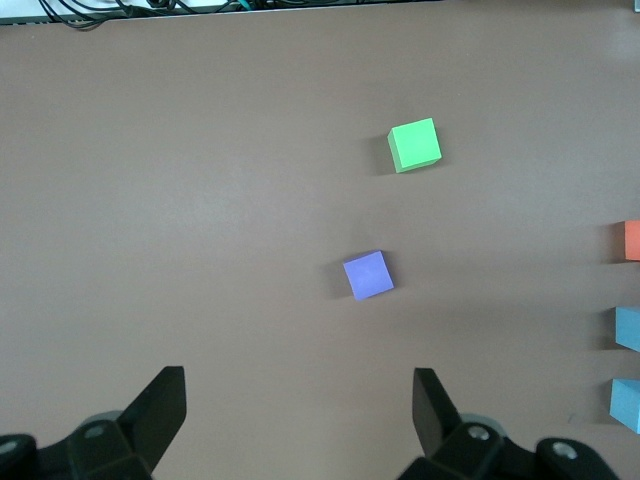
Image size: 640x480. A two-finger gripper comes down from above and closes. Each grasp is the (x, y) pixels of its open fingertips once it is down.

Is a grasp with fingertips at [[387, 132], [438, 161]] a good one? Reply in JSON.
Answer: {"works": true}

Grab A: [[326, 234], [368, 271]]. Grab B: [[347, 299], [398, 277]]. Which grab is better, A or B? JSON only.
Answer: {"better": "B", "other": "finger_hits_object"}

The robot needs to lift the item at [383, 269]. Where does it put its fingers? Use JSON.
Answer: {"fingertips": [[343, 282], [391, 264]]}

